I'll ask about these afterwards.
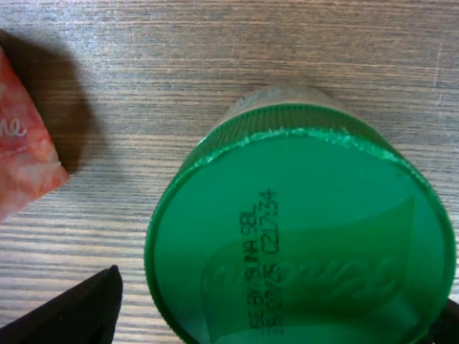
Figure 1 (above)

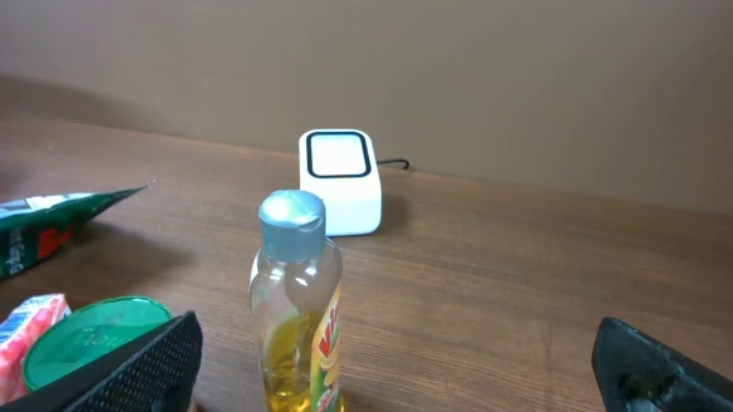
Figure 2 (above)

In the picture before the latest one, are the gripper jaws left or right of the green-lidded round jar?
left

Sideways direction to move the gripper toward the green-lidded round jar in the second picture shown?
left

